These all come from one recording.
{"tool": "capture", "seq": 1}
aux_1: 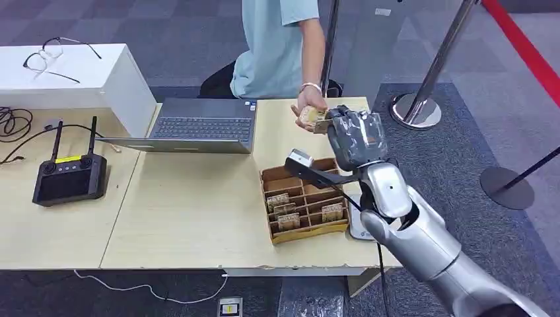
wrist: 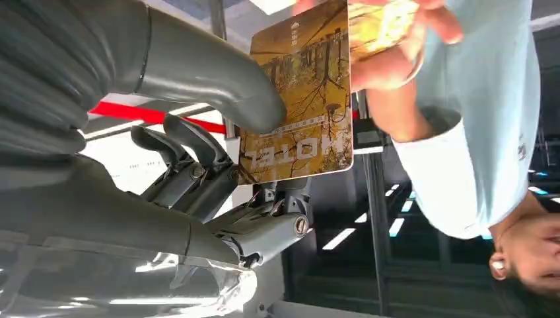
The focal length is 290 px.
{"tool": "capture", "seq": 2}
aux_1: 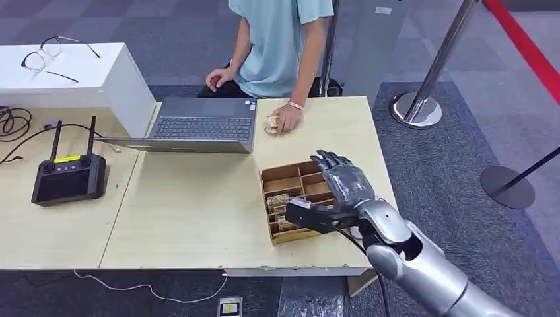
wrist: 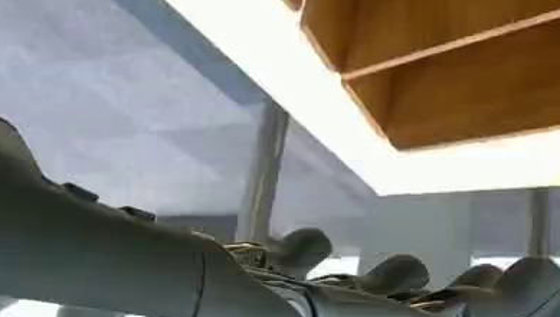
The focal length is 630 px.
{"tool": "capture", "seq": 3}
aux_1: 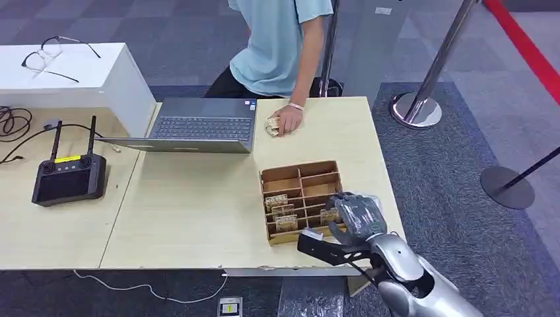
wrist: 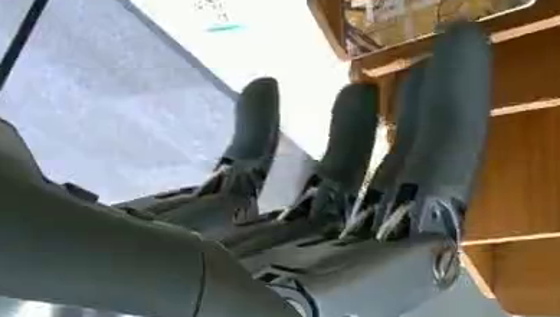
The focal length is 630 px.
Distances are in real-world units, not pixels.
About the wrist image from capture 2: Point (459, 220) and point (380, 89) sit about 936 mm from each other.
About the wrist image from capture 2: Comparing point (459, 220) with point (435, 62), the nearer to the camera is point (435, 62).
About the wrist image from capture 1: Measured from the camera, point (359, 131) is 1075 mm away.
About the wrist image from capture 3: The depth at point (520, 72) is 172 mm.
